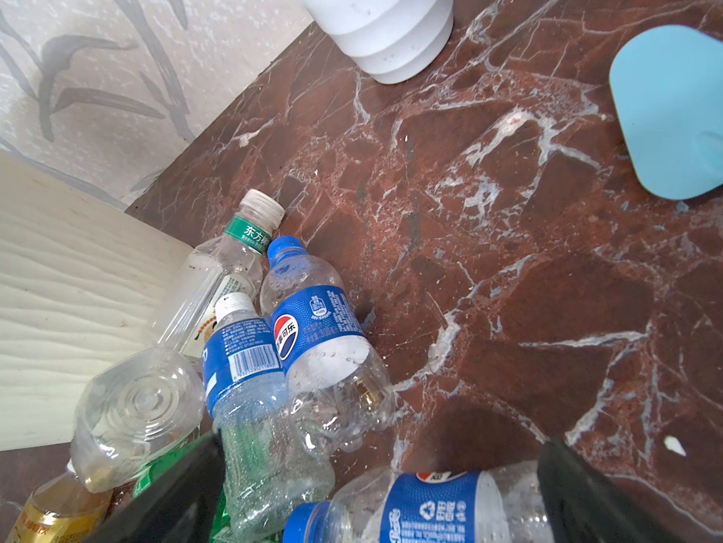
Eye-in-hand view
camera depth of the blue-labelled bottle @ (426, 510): 5.1 inches
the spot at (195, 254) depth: 11.6 inches
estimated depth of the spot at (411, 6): 9.3 inches
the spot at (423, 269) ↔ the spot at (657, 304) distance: 5.1 inches
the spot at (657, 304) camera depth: 5.9 inches
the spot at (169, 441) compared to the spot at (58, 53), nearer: the spot at (169, 441)
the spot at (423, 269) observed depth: 9.0 inches
